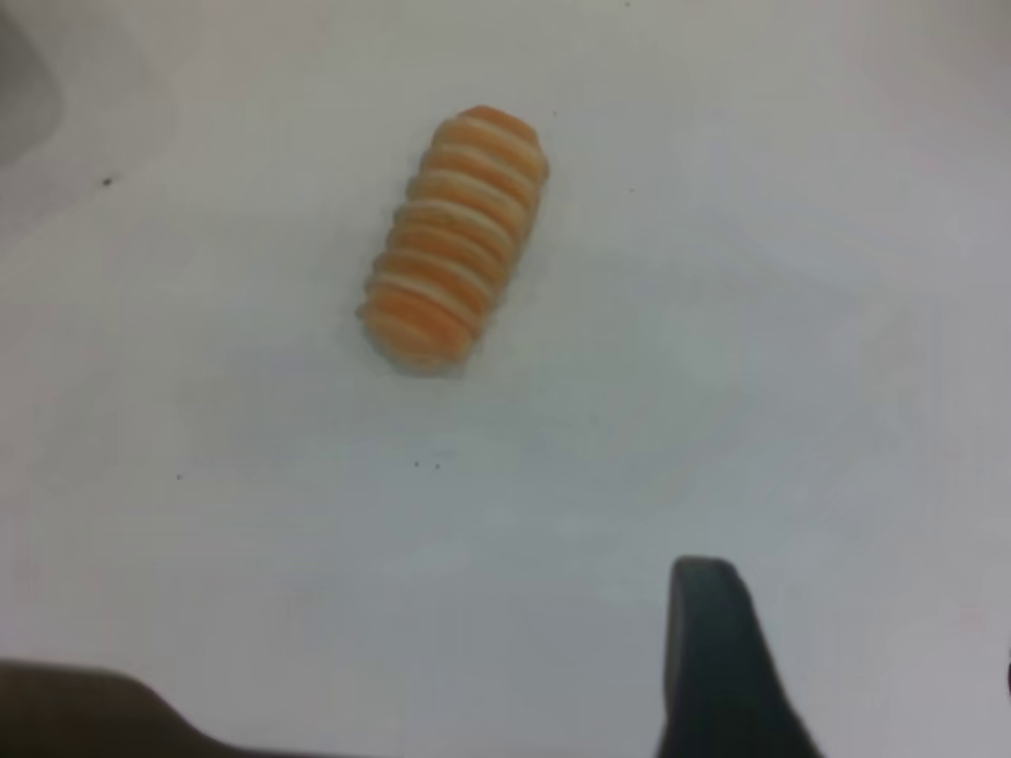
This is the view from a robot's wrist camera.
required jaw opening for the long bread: 6.3 cm
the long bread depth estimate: 45.4 cm
